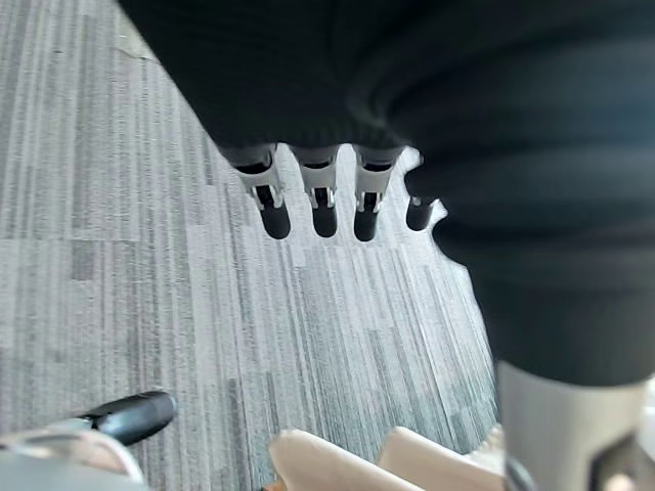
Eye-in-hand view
(1) Camera-wise, point <190, 347> or point <370, 371>, which is closer?
Solution: point <190, 347>
(2) Camera-wise, point <278, 190> or point <50, 415>, which is closer?
Solution: point <278, 190>
(3) Camera-wise, point <474, 42> or point <444, 346>, which is closer?
Solution: point <474, 42>
(4) Can you tell how far point <106, 203> is from the camera? I need it in centimeters.
Solution: 56.2
